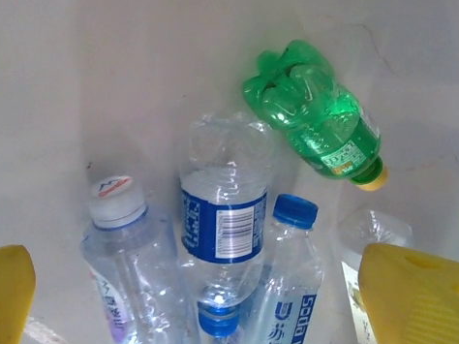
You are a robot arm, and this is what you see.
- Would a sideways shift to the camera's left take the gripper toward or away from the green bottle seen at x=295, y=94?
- away from
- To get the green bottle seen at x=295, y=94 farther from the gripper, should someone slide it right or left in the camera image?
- right
